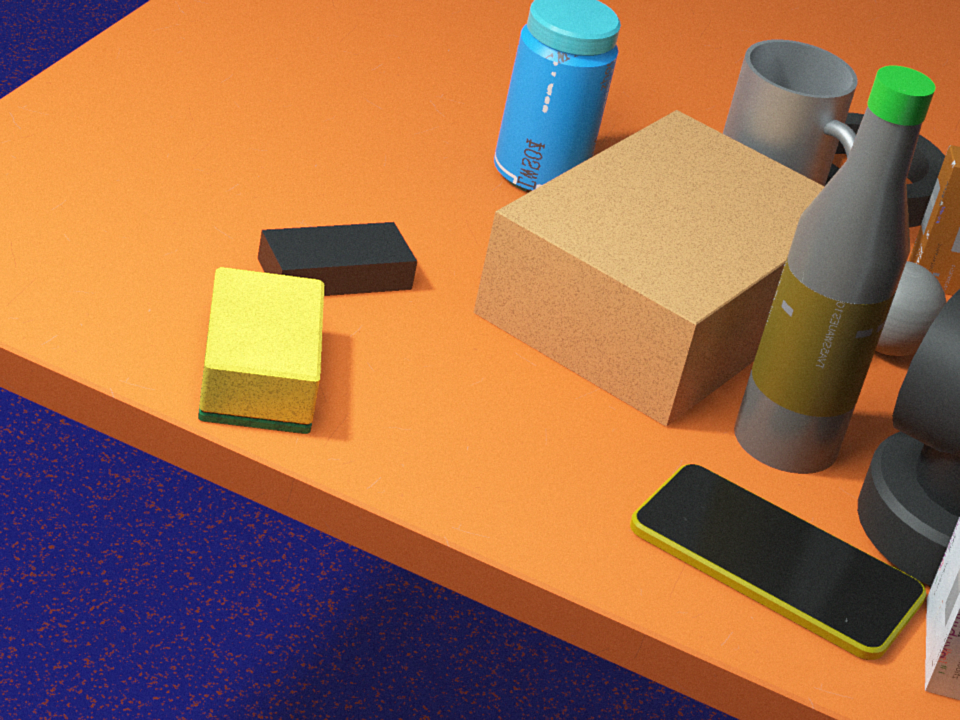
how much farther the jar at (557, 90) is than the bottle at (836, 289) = 0.21 m
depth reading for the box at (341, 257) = 1.26 m
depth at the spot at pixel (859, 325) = 1.15 m
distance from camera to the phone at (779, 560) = 1.13 m
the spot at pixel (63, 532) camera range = 2.29 m
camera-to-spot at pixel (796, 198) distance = 1.31 m
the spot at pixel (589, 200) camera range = 1.26 m
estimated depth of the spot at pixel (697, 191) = 1.29 m
